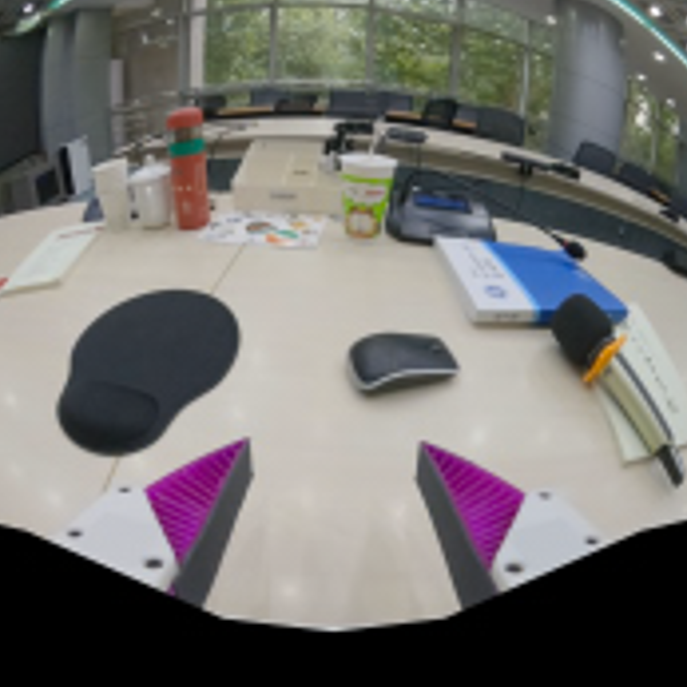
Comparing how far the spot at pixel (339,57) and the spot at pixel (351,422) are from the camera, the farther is the spot at pixel (339,57).
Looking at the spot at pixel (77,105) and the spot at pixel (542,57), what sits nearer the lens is the spot at pixel (77,105).
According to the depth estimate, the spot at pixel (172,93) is 3.6 m from the camera.
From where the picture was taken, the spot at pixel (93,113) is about 3.0 m away.
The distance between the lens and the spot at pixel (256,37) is 3.3 m.
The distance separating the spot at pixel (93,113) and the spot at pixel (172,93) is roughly 1.3 m.
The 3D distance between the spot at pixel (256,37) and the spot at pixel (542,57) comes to 4.3 m.
